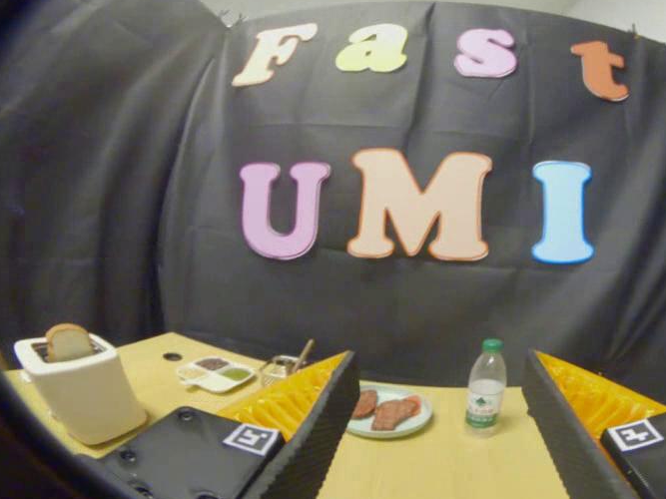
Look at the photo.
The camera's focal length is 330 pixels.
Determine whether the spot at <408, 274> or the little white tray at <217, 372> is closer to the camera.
The little white tray at <217, 372>.
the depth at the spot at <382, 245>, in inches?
33.0 in.
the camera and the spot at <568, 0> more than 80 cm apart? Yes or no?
Yes.
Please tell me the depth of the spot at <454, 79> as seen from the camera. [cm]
76.5 cm.
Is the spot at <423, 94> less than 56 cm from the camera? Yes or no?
No.
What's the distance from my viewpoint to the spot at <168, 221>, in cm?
105.4 cm.
